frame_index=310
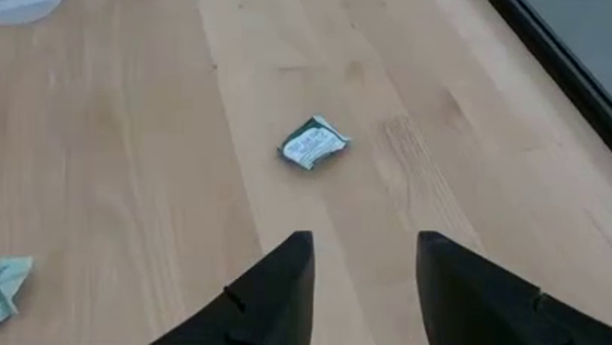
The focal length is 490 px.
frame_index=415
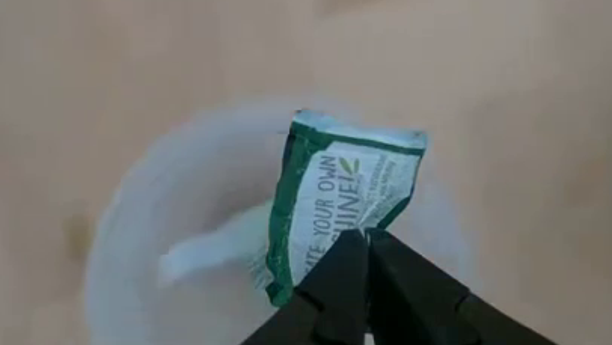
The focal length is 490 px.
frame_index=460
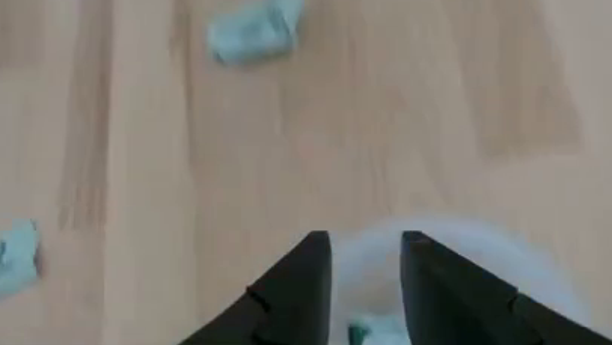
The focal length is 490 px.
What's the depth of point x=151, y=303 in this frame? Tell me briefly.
Roughly 9.0 inches from the viewpoint.
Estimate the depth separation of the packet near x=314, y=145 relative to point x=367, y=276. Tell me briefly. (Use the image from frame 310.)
Roughly 2.1 inches farther from the camera.
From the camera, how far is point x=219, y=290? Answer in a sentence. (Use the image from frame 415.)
I'd estimate 7.5 inches.
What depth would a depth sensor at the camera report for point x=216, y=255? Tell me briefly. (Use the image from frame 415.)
7.5 inches or so.
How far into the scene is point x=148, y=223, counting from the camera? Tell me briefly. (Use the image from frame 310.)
About 11.3 inches.
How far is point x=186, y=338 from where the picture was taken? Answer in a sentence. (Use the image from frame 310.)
I'd estimate 2.4 inches.
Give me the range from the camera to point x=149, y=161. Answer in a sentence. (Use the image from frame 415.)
It's about 7.5 inches away.
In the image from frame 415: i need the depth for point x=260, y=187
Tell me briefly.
Approximately 7.6 inches.
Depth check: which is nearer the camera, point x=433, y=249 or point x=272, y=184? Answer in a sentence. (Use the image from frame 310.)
Point x=433, y=249 is closest.
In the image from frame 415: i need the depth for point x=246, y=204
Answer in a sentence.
It's roughly 7.5 inches from the lens.
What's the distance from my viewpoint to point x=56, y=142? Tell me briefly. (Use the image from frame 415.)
Estimated at 7.4 inches.
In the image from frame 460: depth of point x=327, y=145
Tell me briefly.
9.4 inches.
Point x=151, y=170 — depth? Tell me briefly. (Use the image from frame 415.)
Depth: 7.5 inches.
